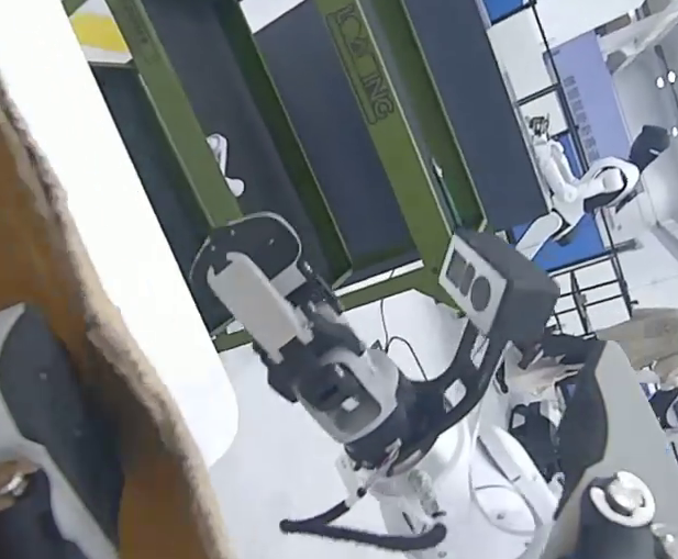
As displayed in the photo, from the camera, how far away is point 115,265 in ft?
1.509

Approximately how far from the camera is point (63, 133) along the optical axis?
455mm

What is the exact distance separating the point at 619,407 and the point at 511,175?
3.935ft

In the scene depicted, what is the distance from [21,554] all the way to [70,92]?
1.646ft

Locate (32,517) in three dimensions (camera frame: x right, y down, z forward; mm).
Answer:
(-42, 33, 68)

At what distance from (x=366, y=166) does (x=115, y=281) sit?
35.89 inches

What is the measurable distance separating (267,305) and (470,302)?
0.105 m

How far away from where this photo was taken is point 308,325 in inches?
10.37

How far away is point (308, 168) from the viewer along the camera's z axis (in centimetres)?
120.4

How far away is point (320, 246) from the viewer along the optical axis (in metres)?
1.219

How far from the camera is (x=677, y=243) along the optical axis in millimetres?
5946

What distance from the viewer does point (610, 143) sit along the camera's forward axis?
474.6 centimetres

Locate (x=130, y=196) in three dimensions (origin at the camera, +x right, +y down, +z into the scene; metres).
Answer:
(-0.200, -0.080, 0.502)

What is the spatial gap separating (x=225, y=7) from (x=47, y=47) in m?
0.746

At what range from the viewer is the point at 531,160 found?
121.5 centimetres

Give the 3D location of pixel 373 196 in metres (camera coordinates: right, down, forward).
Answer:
(0.081, -0.197, 1.269)

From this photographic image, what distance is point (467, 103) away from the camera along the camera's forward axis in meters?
1.224
